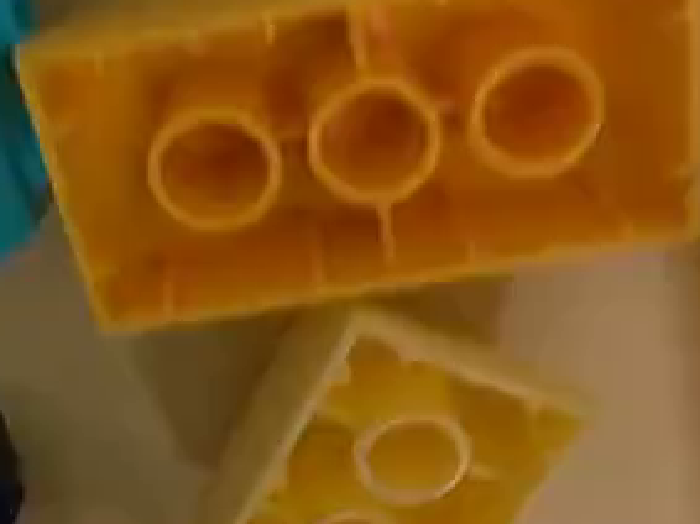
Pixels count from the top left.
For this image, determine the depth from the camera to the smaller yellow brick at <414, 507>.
I'd say 5.0 inches.

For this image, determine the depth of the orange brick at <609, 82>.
I'd say 4.0 inches.

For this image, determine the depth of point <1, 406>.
I'd say 5.4 inches.

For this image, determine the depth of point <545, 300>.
I'd say 5.4 inches.

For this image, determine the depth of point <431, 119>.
I'd say 3.9 inches.

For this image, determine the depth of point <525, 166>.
I'd say 4.0 inches.

